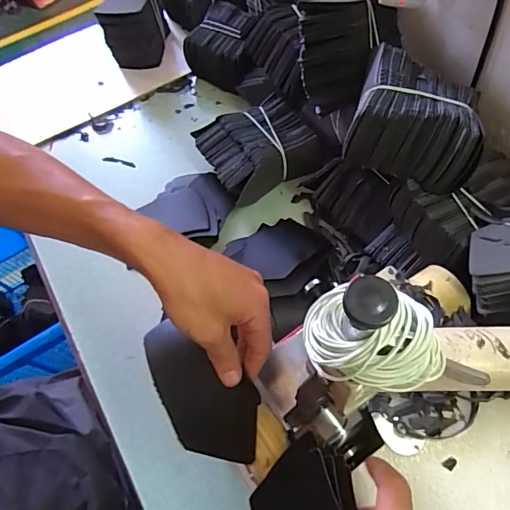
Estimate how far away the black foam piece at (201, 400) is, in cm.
37.5
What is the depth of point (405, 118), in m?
0.429
